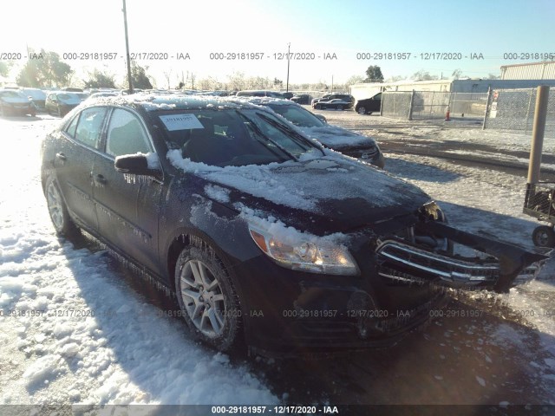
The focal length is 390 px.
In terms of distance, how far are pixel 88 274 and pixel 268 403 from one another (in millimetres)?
2356

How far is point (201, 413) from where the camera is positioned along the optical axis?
7.00ft

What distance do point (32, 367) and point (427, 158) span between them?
413 inches

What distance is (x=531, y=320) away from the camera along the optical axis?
3.14 metres

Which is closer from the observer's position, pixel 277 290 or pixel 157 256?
pixel 277 290

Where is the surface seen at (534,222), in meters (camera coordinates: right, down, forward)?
(3.51, 0.20, 5.33)

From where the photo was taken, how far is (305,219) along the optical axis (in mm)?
2305

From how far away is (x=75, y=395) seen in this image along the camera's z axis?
7.54 feet

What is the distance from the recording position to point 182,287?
2775mm

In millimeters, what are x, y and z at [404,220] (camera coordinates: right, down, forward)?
(819, 81, 2518)

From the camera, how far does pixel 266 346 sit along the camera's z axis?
2.24 metres

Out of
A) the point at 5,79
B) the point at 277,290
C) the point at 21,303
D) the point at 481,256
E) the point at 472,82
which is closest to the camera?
the point at 277,290

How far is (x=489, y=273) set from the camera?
7.41 ft

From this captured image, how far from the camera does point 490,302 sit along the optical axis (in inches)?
134

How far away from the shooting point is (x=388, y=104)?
91.9ft

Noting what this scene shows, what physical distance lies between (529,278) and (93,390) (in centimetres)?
267

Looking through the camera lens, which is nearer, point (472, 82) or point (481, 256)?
point (481, 256)

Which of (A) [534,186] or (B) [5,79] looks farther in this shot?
(B) [5,79]

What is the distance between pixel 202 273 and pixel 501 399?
1983 millimetres

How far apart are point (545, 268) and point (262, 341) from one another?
339 centimetres

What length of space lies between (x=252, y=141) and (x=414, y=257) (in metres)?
1.87

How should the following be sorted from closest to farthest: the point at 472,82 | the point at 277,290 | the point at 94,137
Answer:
the point at 277,290 < the point at 94,137 < the point at 472,82

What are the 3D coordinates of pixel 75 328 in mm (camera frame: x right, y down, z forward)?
(-1497, 898, 2900)
